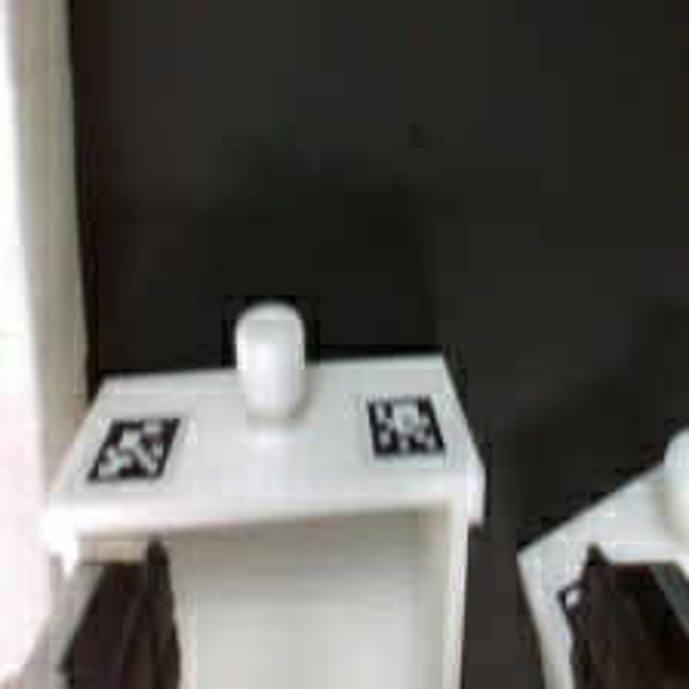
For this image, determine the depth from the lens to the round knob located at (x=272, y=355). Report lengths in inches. Around 5.2 in.
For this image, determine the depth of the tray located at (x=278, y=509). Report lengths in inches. Around 5.0 in.
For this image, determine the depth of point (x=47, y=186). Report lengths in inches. Around 5.0 in.
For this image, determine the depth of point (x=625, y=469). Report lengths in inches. Around 7.3 in.
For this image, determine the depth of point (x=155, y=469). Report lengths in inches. Around 5.2 in.
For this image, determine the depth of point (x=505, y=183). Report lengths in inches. Around 6.2 in.
